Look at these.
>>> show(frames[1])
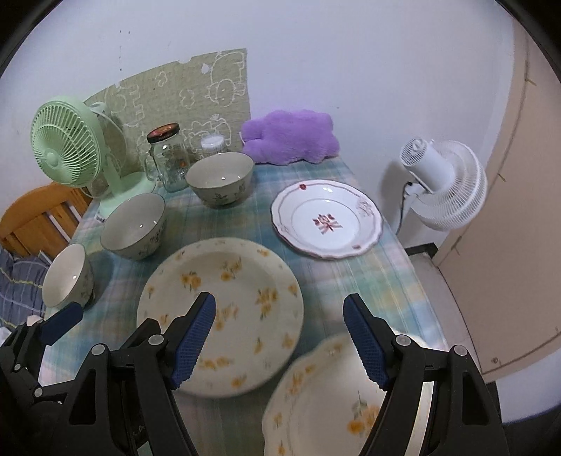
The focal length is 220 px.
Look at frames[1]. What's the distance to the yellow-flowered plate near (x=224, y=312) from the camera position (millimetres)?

Roughly 258mm

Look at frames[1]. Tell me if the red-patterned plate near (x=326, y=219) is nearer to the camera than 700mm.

Yes

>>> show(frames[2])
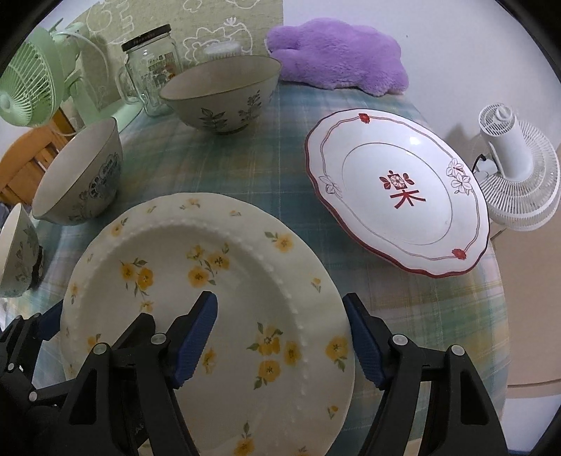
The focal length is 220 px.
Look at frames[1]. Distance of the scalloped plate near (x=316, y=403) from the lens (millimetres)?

Roughly 165mm

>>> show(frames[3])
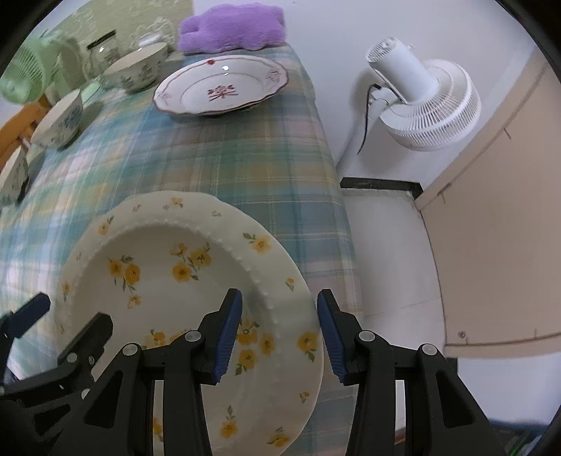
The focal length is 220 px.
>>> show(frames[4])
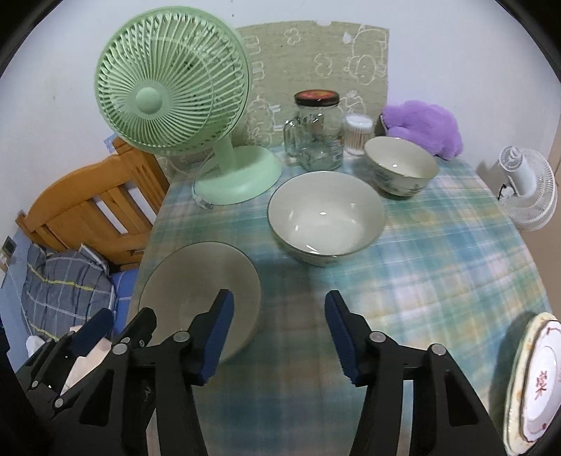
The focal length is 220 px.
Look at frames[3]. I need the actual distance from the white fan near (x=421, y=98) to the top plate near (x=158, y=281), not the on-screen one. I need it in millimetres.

Roughly 558mm

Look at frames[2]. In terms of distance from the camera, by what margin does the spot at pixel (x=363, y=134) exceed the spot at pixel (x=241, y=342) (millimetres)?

Roughly 67mm

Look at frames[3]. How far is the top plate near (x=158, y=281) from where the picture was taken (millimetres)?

Roughly 140mm

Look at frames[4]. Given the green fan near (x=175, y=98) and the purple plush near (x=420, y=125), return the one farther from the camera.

The purple plush

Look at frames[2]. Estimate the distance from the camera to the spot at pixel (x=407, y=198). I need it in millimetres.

Roughly 164mm

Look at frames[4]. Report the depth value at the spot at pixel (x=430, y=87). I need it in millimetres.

Roughly 322mm

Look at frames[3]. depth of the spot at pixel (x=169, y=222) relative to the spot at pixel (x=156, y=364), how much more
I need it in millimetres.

Roughly 68mm

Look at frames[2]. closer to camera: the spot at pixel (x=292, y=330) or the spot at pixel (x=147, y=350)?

The spot at pixel (x=147, y=350)

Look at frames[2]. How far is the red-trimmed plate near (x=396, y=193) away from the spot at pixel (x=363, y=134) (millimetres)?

Roughly 69mm

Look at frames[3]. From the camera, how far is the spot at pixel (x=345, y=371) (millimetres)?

Roughly 65mm

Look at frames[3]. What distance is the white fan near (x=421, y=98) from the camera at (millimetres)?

Roughly 321mm

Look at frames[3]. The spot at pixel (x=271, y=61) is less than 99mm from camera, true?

No

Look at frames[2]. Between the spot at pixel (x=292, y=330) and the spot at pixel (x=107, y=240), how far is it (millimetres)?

Roughly 143mm

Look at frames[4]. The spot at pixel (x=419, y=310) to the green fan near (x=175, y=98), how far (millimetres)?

Roughly 361mm

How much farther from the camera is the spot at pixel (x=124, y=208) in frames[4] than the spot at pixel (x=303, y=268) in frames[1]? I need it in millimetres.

221mm

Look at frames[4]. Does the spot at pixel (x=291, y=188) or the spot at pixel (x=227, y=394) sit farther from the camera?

The spot at pixel (x=291, y=188)

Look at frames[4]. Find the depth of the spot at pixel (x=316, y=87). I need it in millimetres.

Roughly 361mm

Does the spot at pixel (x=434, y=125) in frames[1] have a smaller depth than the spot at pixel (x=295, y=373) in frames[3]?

No

